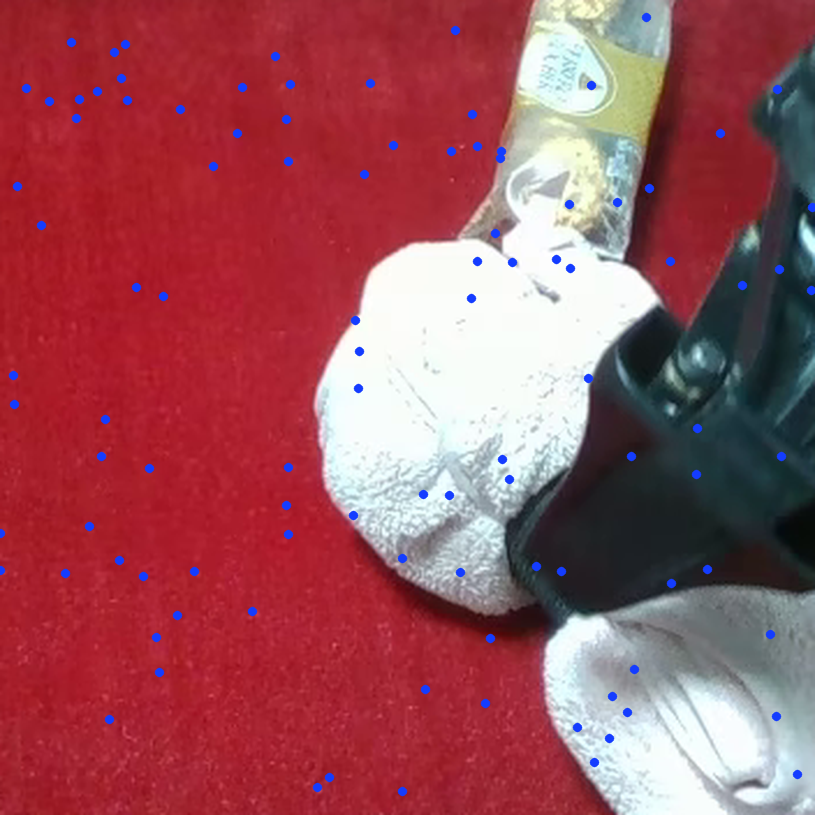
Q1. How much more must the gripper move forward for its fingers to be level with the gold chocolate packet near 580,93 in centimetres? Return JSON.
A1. {"answer_cm": 31.5}

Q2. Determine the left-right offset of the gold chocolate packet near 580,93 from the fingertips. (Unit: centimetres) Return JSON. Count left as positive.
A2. {"left_cm": -11.5}

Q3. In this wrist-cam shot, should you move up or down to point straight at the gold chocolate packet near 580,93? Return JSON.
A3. {"answer": "up"}

